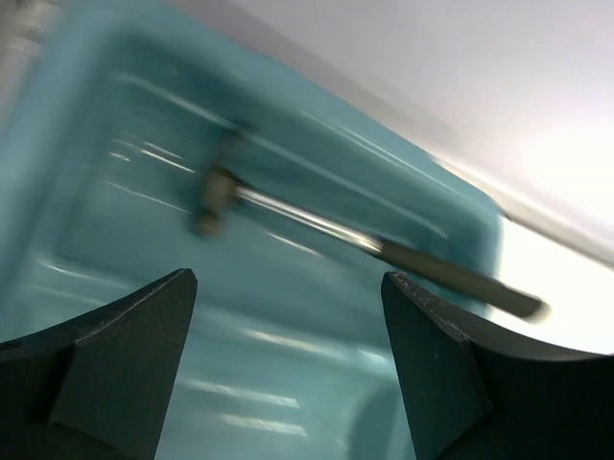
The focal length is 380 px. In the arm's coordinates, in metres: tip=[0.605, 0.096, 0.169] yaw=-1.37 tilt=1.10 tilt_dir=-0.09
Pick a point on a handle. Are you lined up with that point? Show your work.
Handle: pixel (453, 277)
Where the gripper would land if lowered straight down: (206, 282)
Gap right in the picture ~ 0.135 m
Gap up in the picture ~ 0.003 m
Picture right, in the arm's axes = (cos(yaw), sin(yaw)) = (cos(-1.37), sin(-1.37)) = (0.199, -0.980)
Picture up, in the arm's axes = (-sin(yaw), cos(yaw)) = (0.980, 0.199)
Move = gap right * picture right + gap up * picture up = 0.135 * (0.199, -0.980) + 0.003 * (0.980, 0.199) = (0.030, -0.132) m
Goal = tip + move = (0.605, 0.096) + (0.030, -0.132) = (0.635, -0.036) m
Length of the move = sqrt(0.030**2 + (-0.132)**2) = 0.135 m
Lined up (within 0.02 m)? 0.135 >= 0.02, so no
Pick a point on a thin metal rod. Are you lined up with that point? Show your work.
Thin metal rod: pixel (338, 230)
Where the gripper would land if lowered straight down: (206, 282)
Gap right in the picture ~ 0.065 m
Gap up in the picture ~ 0.033 m
Picture right, in the arm's axes = (cos(yaw), sin(yaw)) = (cos(-1.37), sin(-1.37)) = (0.199, -0.980)
Picture up, in the arm's axes = (-sin(yaw), cos(yaw)) = (0.980, 0.199)
Move = gap right * picture right + gap up * picture up = 0.065 * (0.199, -0.980) + 0.033 * (0.980, 0.199) = (0.045, -0.057) m
Goal = tip + move = (0.605, 0.096) + (0.045, -0.057) = (0.650, 0.039) m
Length of the move = sqrt(0.045**2 + (-0.057)**2) = 0.073 m
Lined up (within 0.02 m)? 0.073 >= 0.02, so no
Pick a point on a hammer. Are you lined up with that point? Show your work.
Hammer: pixel (224, 189)
Where the gripper would land if lowered straight down: (206, 282)
Gap right in the picture ~ -0.002 m
Gap up in the picture ~ 0.056 m
Picture right, in the arm's axes = (cos(yaw), sin(yaw)) = (cos(-1.37), sin(-1.37)) = (0.199, -0.980)
Picture up, in the arm's axes = (-sin(yaw), cos(yaw)) = (0.980, 0.199)
Move = gap right * picture right + gap up * picture up = -0.002 * (0.199, -0.980) + 0.056 * (0.980, 0.199) = (0.054, 0.013) m
Goal = tip + move = (0.605, 0.096) + (0.054, 0.013) = (0.659, 0.109) m
Length of the move = sqrt(0.054**2 + 0.013**2) = 0.056 m
Lined up (within 0.02 m)? 0.056 >= 0.02, so no
